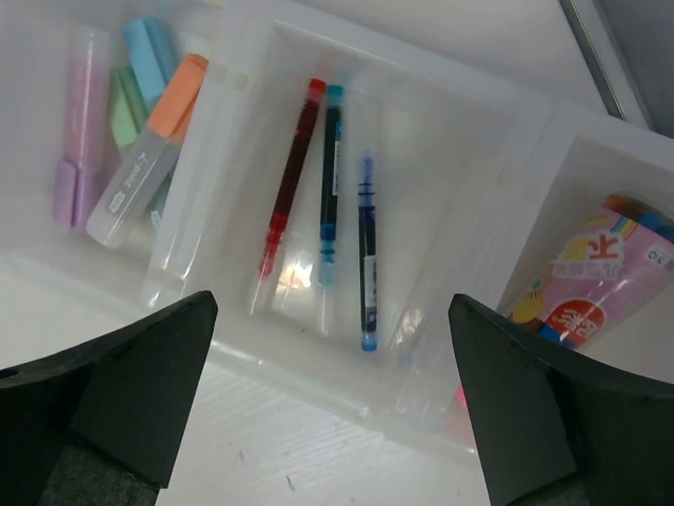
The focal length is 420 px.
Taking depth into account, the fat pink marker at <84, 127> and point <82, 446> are 8.2 inches apart.
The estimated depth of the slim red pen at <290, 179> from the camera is 9.3 inches.
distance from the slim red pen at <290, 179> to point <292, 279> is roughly 2.4 inches
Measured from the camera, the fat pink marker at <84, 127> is 9.0 inches away.
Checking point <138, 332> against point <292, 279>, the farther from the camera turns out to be point <292, 279>.
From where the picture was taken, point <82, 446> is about 3.0 inches away.
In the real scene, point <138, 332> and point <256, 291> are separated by 5.9 inches, point to point.
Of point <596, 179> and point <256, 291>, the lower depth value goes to point <596, 179>.
